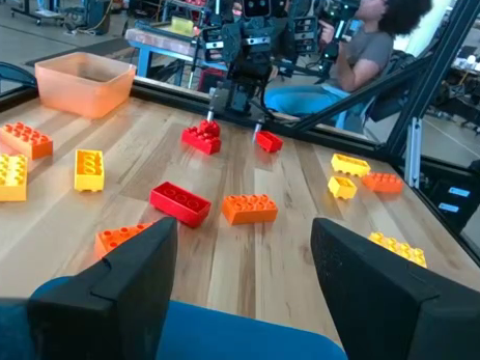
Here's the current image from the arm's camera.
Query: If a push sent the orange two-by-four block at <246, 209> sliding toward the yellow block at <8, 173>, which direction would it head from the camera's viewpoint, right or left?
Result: left
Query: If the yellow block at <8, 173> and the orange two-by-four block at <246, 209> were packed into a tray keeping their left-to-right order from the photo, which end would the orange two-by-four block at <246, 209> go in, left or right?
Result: right
